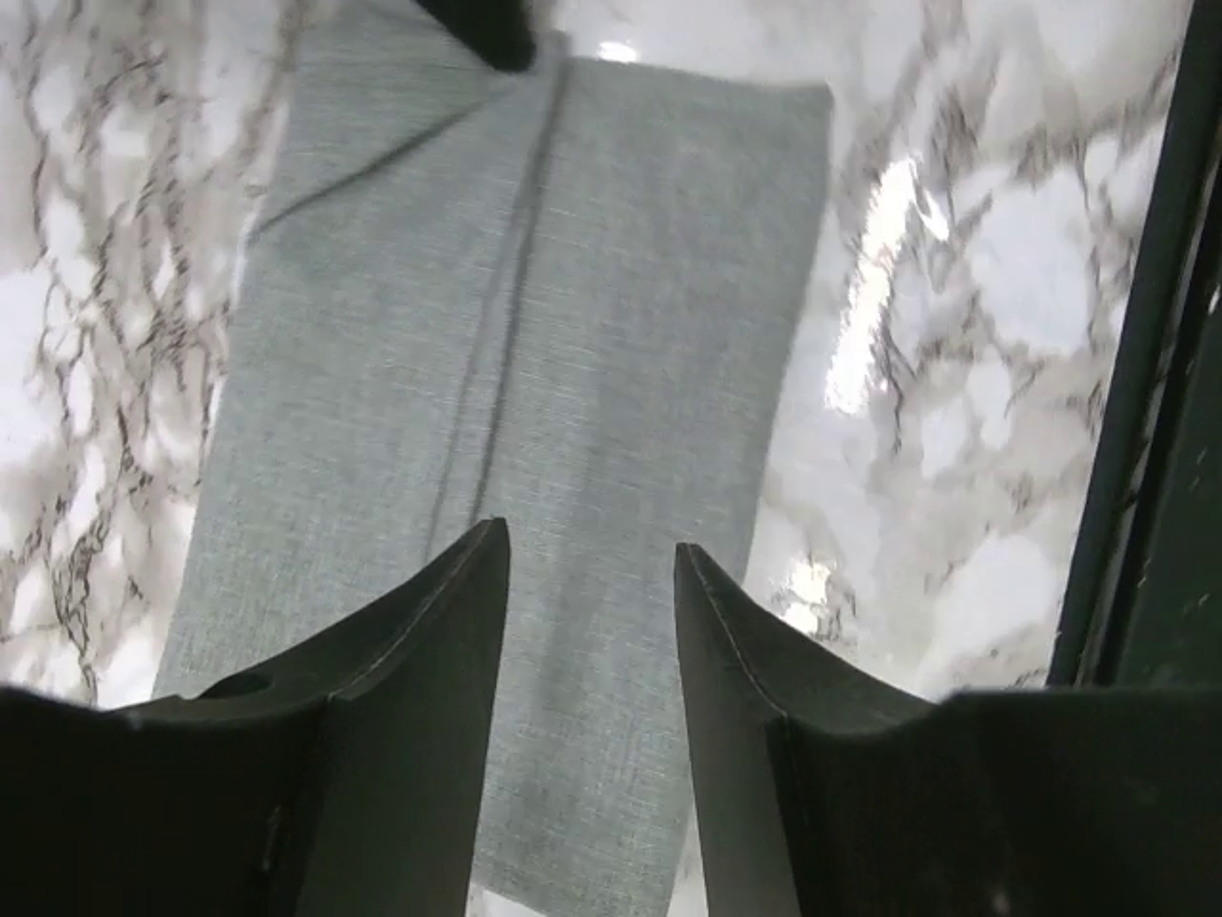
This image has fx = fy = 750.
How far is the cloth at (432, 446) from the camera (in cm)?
23.6
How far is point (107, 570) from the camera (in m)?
0.24
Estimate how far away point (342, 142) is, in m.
0.23
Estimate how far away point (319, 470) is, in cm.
23.5
